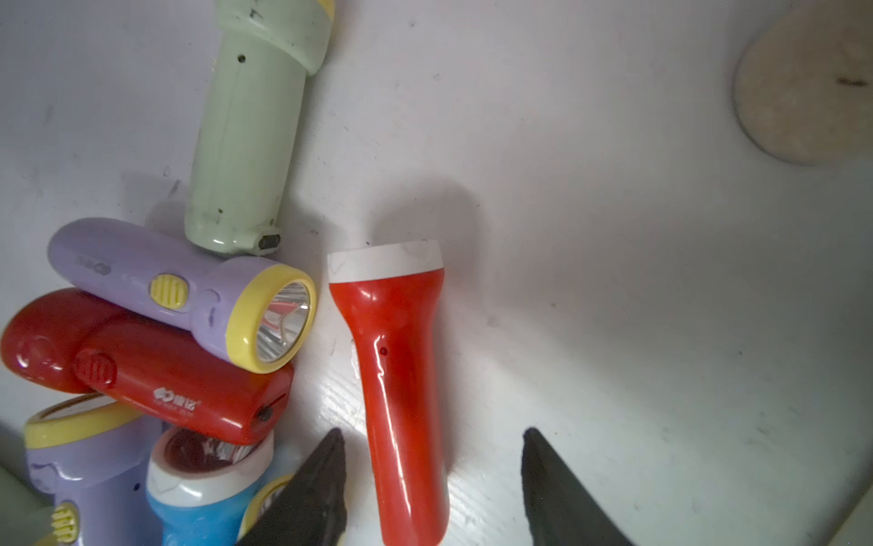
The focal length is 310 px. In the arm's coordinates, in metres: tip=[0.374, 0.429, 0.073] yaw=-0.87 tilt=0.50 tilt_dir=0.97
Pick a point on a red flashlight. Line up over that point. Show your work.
Red flashlight: at (77, 344)
Where the gripper would land: (452, 383)
Gap right in the image ≈ -0.163 m
Gap up in the image ≈ 0.020 m
Image right, in the arm's axes = (cos(yaw), sin(yaw)) = (cos(-0.87), sin(-0.87)) = (0.645, -0.764)
Image up, in the arm's axes = (-sin(yaw), cos(yaw)) = (0.764, 0.645)
Move = gap right * image right + gap up * image up = -0.163 * (0.645, -0.764) + 0.020 * (0.764, 0.645) = (-0.090, 0.137) m
Goal = tip + move = (0.374, 0.429) + (-0.090, 0.137) = (0.284, 0.566) m
Distance to move = sqrt((-0.090)^2 + 0.137^2) = 0.164 m
Lined up already (within 0.02 m)? 0.164 >= 0.02, so no
